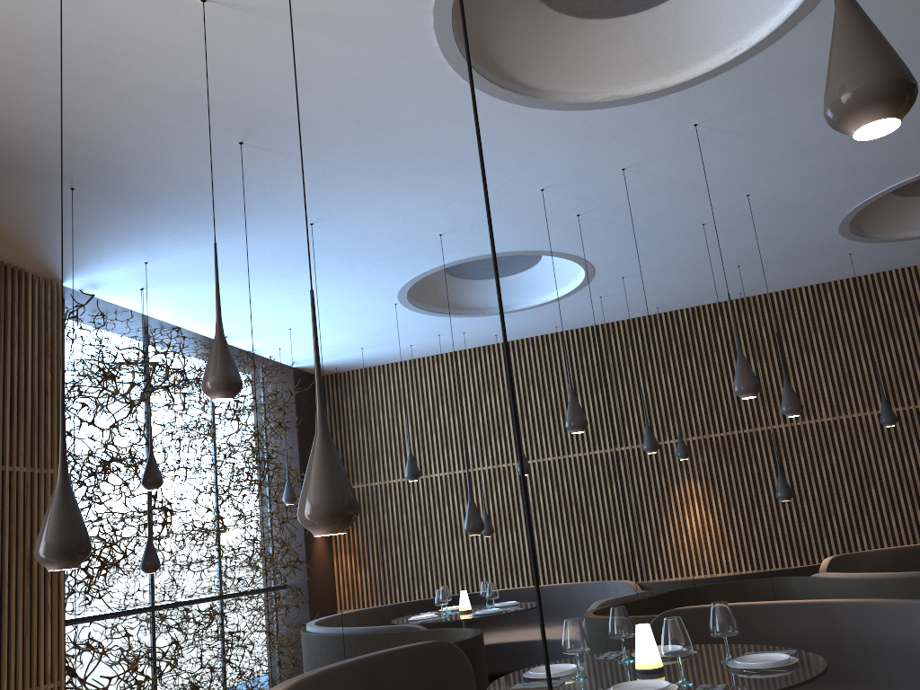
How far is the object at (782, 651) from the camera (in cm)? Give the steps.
Edges: (745, 652), (796, 654)
Actual size ≈ 26.7 cm
Size in pixels = √((796 − 745)² + (654 − 652)²) = 51 px
Focal length ≈ 800 px
Distance from the camera = focal length × actual size / size in pixels = 800 × 26.7 / 51 = 418.8 cm
